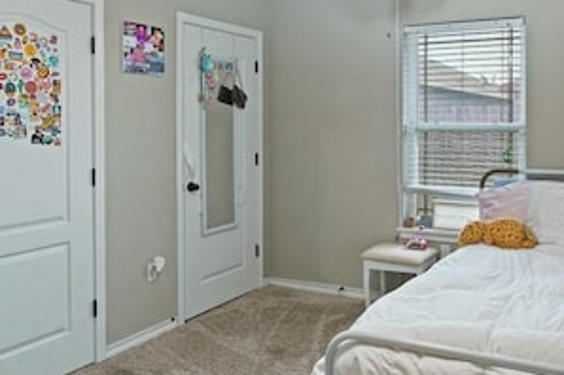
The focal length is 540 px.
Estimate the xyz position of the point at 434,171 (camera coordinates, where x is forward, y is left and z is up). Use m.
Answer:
(3.81, -1.11, 0.12)

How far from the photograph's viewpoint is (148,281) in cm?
374

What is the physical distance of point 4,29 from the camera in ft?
9.61

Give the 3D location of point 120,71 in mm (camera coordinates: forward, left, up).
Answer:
(3432, 922, 708)

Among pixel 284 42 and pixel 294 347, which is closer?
pixel 294 347

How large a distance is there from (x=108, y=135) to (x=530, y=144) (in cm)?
262

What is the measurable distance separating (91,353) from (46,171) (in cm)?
106

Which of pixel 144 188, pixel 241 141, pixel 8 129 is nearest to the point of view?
pixel 8 129

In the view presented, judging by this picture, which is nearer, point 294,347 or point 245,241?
point 294,347

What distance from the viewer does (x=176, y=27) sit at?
3.71m

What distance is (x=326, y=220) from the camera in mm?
4309

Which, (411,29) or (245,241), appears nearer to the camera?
(411,29)

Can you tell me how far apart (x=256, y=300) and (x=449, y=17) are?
251 cm

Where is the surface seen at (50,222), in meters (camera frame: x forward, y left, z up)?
(3.21, 1.17, -0.16)

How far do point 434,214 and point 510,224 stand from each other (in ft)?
2.94

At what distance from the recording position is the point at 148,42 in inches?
140

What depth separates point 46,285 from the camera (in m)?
3.22

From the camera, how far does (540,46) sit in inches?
128

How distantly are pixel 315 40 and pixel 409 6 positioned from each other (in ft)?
2.69

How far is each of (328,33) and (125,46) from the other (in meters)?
1.48

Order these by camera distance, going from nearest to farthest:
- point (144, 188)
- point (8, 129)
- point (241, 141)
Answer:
point (8, 129) < point (144, 188) < point (241, 141)

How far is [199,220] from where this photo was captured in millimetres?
4045

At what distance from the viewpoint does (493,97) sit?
3486 millimetres
